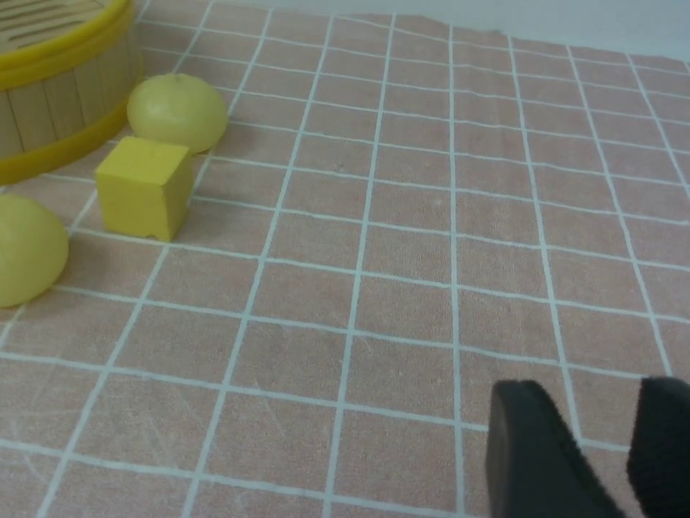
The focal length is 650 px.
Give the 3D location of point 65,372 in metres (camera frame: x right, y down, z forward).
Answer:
(-0.114, 0.046, 0.265)

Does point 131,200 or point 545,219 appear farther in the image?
point 545,219

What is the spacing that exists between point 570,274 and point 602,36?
0.29 m

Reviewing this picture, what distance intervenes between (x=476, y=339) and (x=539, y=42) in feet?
1.11

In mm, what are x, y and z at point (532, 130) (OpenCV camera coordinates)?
(124, -85, 439)

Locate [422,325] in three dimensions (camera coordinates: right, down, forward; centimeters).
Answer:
(3.6, 3.1, 30.2)

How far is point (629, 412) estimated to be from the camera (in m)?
0.28

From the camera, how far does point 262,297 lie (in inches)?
12.04

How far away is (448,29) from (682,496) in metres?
0.50

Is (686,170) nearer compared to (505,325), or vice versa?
(505,325)

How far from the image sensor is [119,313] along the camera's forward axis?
0.951 feet

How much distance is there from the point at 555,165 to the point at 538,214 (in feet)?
0.18

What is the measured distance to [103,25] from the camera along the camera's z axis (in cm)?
34.4

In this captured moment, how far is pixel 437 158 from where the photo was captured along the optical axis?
406 millimetres

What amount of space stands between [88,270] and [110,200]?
0.118 ft

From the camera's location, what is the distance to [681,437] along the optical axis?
0.10 m

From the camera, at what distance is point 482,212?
0.37m

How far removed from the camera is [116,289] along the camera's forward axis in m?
0.30

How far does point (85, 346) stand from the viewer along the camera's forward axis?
10.83 inches

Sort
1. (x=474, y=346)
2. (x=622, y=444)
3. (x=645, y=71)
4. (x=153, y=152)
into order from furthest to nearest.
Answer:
(x=645, y=71), (x=153, y=152), (x=474, y=346), (x=622, y=444)

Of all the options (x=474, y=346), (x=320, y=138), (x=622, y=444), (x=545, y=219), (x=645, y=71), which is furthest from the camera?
(x=645, y=71)

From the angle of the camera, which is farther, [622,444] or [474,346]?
[474,346]

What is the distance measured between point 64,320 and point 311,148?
183mm
